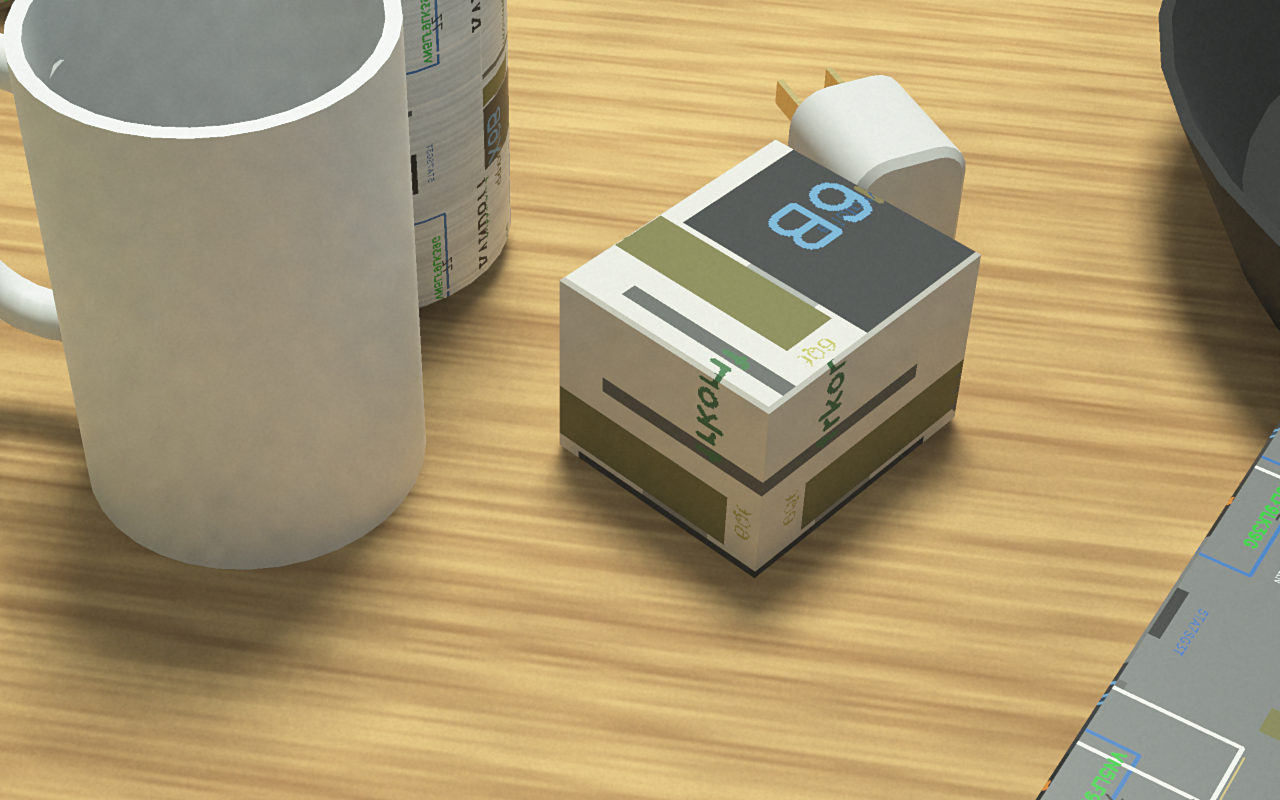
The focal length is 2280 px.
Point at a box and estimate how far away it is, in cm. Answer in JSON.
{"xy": [763, 352], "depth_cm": 42.7}
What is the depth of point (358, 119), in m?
0.390
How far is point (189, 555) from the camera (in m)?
0.444
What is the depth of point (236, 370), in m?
0.410
